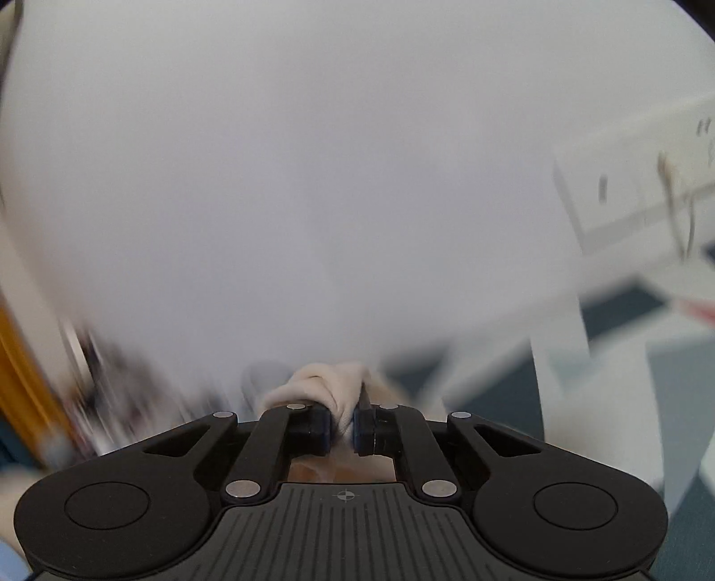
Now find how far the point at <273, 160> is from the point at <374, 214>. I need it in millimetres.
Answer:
147 millimetres
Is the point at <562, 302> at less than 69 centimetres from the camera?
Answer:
yep
